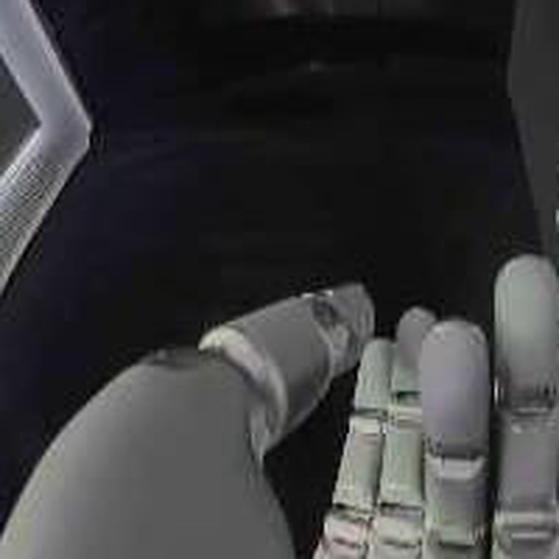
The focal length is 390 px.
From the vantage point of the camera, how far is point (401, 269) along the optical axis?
734mm

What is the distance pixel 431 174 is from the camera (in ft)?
2.781

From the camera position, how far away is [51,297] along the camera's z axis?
108.6cm

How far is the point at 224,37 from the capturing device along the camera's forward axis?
127.5 cm

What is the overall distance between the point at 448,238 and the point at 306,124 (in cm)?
52.3

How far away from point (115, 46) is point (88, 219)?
56.0 cm

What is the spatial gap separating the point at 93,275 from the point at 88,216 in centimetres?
30.1

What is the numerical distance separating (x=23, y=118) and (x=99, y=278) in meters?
0.896

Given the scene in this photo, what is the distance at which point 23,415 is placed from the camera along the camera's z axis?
2.839 ft

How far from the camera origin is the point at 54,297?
42.58 inches

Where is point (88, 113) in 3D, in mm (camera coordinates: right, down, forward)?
(-814, -635, 1540)

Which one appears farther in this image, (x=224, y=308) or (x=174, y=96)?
(x=174, y=96)

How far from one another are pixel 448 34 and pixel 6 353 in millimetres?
1578

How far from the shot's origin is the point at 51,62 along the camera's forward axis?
4.407 feet

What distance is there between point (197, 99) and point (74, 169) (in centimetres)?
61.8

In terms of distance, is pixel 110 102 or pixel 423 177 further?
pixel 110 102

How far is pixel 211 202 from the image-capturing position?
1032 millimetres

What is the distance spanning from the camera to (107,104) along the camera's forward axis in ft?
5.030

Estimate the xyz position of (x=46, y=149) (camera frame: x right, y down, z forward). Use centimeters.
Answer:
(-101.1, -53.0, 151.3)

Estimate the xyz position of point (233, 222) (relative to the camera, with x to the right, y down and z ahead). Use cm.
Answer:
(-11.4, -11.7, 95.8)
